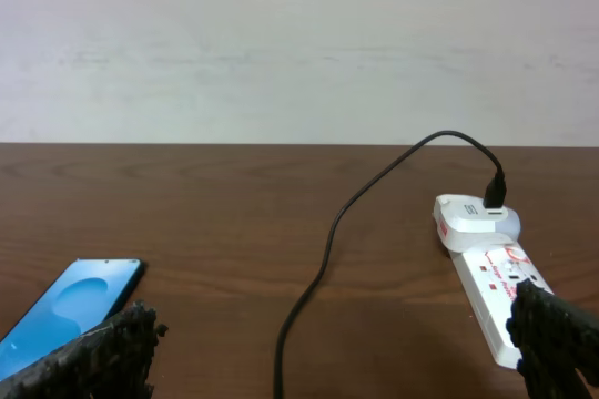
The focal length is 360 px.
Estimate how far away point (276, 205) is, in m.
0.461
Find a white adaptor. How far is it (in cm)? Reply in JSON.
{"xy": [478, 231], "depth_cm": 32.6}
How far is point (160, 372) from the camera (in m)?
0.264
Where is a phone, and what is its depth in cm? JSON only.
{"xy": [91, 289], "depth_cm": 32.6}
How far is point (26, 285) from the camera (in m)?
0.344
